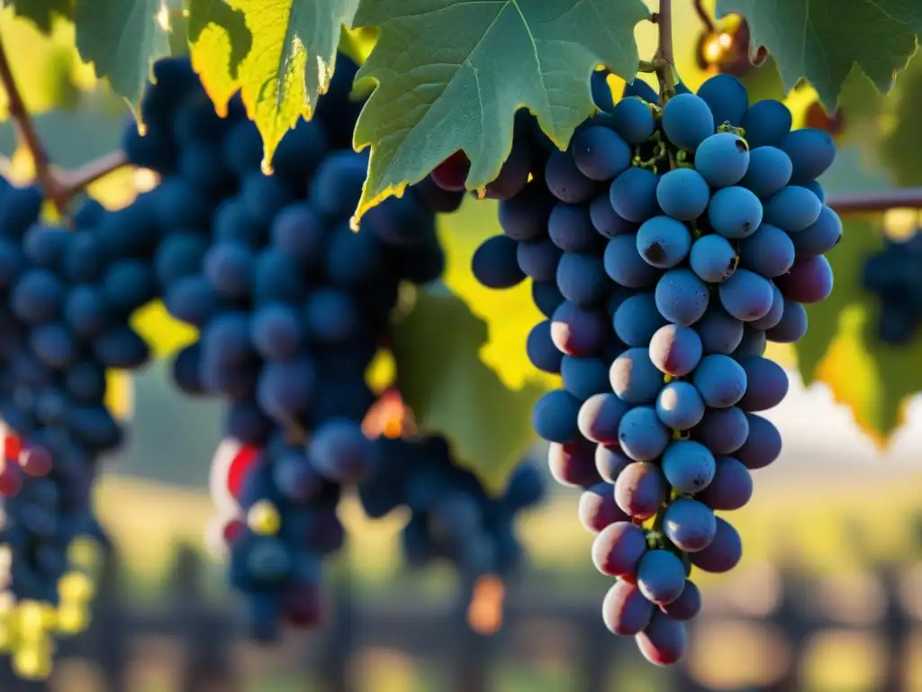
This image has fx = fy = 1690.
the green grape leaf located at [461, 387] distance from viewpoint (cm): 56.5
range to the individual grape located at [341, 452] (cm): 52.2
camera-to-grape stem located at [90, 173] distance (cm): 59.9
the point at [203, 301] or the point at [452, 533] farther away: point at [452, 533]
